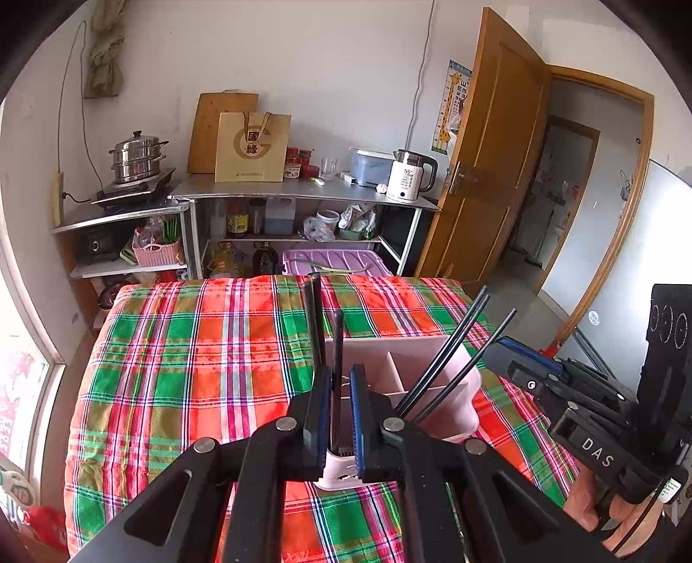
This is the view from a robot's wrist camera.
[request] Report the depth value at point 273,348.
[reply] About 14.9 inches
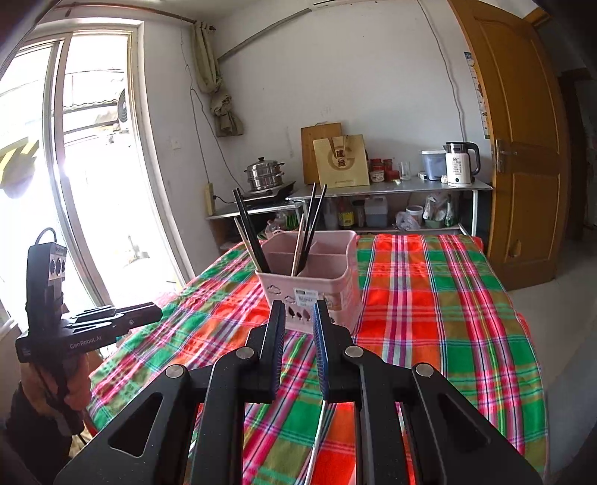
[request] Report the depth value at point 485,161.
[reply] About 44.5 inches
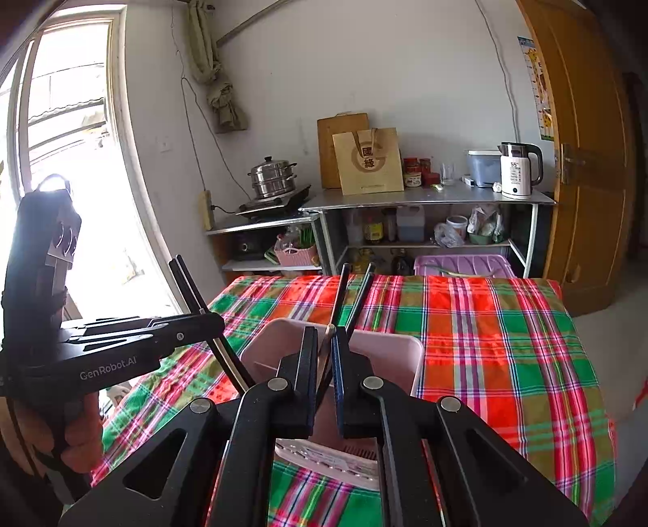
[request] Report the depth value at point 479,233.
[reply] About 46.2 inches
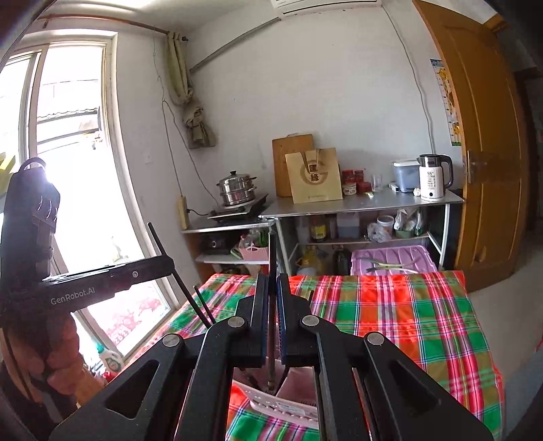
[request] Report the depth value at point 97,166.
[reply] About 49.9 inches
